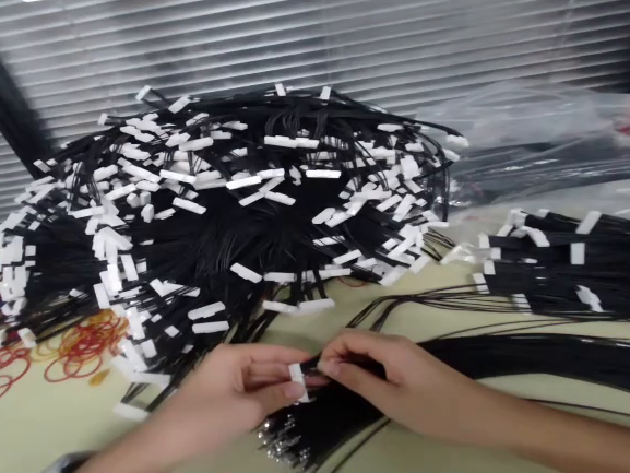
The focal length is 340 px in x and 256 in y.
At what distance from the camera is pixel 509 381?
0.292 meters

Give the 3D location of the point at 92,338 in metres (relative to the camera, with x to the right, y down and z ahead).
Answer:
(-0.235, 0.143, 0.342)

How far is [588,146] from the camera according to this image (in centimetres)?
53.3

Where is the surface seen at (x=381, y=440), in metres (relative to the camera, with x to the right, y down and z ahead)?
(0.041, 0.179, 0.260)

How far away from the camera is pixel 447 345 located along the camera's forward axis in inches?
12.72

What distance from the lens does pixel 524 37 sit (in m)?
0.546

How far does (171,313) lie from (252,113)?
289 millimetres

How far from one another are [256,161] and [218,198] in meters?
0.065

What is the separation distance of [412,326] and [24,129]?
2.160 ft

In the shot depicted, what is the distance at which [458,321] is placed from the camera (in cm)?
34.6

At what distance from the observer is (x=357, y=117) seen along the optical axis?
1.269ft

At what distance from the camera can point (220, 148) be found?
12.66 inches

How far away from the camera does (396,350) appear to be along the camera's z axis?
250mm

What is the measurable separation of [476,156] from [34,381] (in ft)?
2.107

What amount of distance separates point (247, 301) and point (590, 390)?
263mm

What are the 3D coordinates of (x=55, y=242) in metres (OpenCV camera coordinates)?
(-0.337, 0.012, 0.397)

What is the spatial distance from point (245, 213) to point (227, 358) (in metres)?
0.187

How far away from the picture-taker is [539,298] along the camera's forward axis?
364 millimetres
